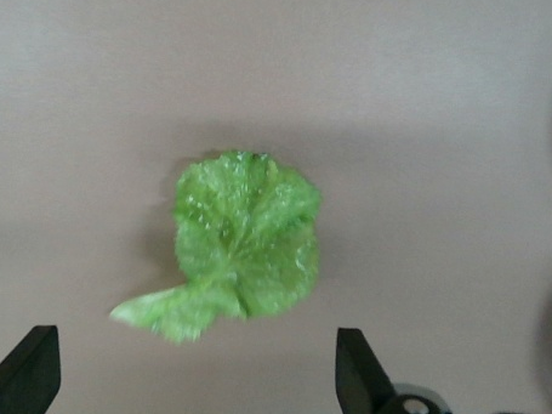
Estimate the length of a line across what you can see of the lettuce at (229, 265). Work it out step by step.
True span: about 14.6 cm
Endpoints: (192, 340), (280, 165)
Span in the image = sqrt((280 - 192)^2 + (340 - 165)^2) = 196 px
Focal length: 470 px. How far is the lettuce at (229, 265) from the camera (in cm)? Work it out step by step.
Depth = focal length * true span / span in the image = 470 * 14.6 / 196 = 35.0 cm
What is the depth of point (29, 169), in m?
0.317
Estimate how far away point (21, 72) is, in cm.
30.5
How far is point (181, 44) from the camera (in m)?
0.319
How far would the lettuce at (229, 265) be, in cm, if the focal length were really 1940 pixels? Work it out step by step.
Depth = focal length * true span / span in the image = 1940 * 14.6 / 196 = 144.5 cm
